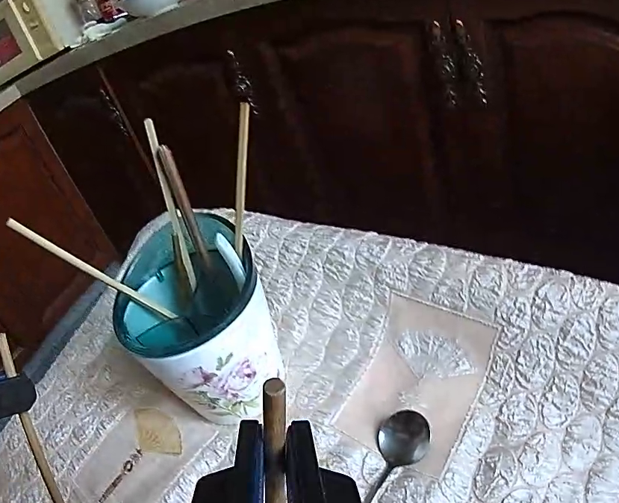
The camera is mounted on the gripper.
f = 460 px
(1) please estimate depth for the point at <202, 439>
Give it in metres.
Solution: 0.358 m.
(2) The point at <142, 470> — depth? Give it in metres.
Solution: 0.342 m.
(3) Could you tell me how far apart the point at <51, 172> and the point at <100, 110> really are? Give it in metres.
Solution: 0.345 m.
(4) distance from camera to the point at <84, 192>? Give it in metres.
Solution: 1.366 m.
(5) Quick one: depth of the point at <590, 154>? Give it in metres.
Solution: 0.660 m.
(6) The point at <100, 110> or the point at <51, 172>, farther from camera?
Solution: The point at <51, 172>.
(7) Estimate depth: the point at <374, 120>. Give it in metres.
Solution: 0.818 m.
